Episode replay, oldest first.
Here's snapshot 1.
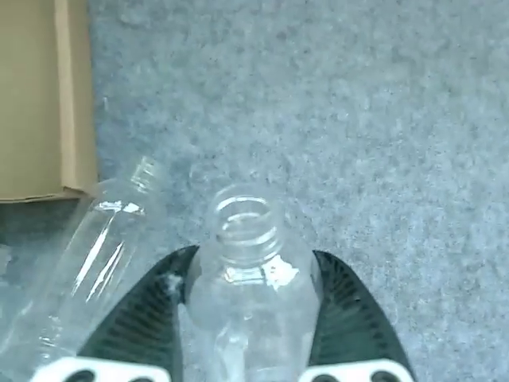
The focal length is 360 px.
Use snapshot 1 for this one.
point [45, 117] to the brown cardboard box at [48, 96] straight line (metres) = 0.012
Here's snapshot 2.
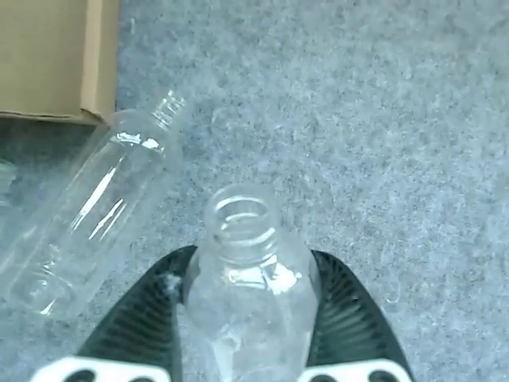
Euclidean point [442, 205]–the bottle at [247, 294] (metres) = 0.162
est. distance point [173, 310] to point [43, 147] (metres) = 0.130
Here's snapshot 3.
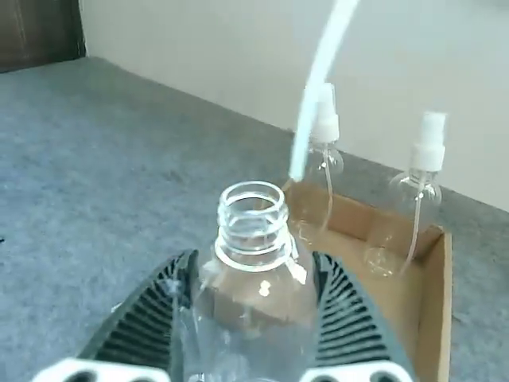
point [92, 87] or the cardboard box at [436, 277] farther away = point [92, 87]
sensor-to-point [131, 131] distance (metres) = 0.484
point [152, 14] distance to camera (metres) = 0.585
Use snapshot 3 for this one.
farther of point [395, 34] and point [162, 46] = point [162, 46]
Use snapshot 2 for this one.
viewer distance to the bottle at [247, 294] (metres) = 0.101
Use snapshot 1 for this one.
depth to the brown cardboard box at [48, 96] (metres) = 0.196
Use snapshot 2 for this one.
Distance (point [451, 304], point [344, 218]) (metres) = 0.086
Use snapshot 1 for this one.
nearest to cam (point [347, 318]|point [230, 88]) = point [347, 318]
